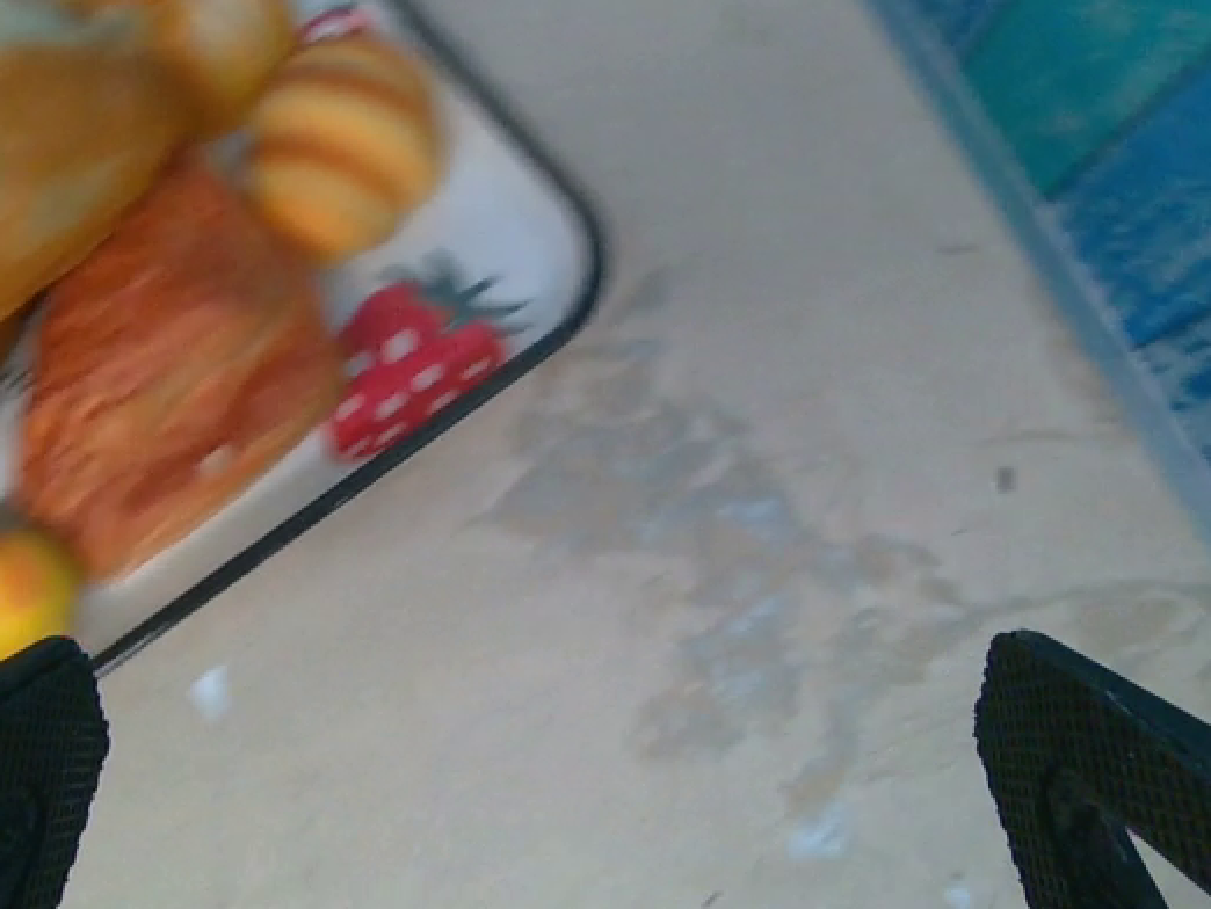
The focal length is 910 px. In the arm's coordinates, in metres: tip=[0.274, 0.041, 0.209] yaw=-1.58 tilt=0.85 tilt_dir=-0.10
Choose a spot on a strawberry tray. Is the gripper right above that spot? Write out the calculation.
Strawberry tray: at (502, 246)
Spot straight below the gripper: (475, 705)
Offset right in the image ~ 0.008 m
Offset up in the image ~ 0.161 m
Image right, in the arm's axes = (cos(yaw), sin(yaw)) = (cos(-1.58), sin(-1.58)) = (-0.009, -1.000)
Image up, in the arm's axes = (-sin(yaw), cos(yaw)) = (1.000, -0.009)
Move = offset right * image right + offset up * image up = 0.008 * (-0.009, -1.000) + 0.161 * (1.000, -0.009) = (0.161, -0.009) m
Target = tip + move = (0.274, 0.041) + (0.161, -0.009) = (0.435, 0.032) m
Length of the move = sqrt(0.161**2 + (-0.009)**2) = 0.161 m
Lined up (within 0.02 m)? 0.161 >= 0.02, so no
